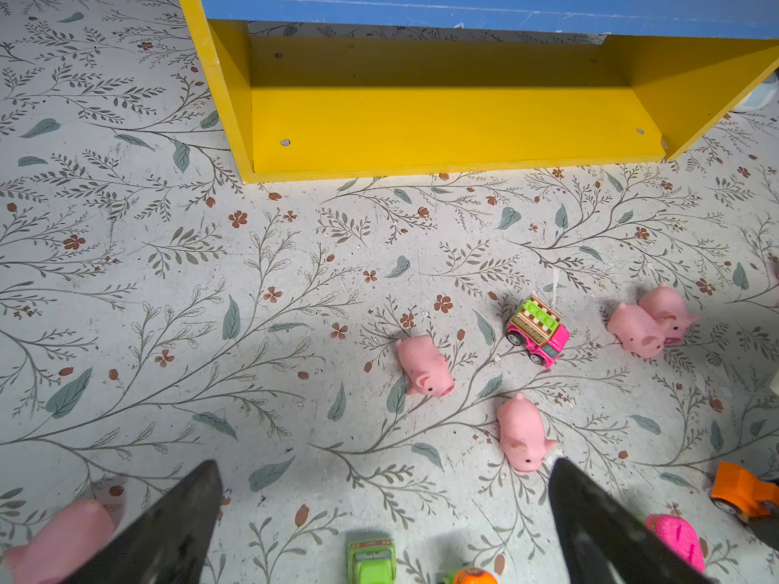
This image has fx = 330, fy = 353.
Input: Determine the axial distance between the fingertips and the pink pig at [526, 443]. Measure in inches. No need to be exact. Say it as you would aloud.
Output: Four inches
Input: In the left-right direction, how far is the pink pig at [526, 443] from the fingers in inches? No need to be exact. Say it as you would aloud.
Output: Four inches right
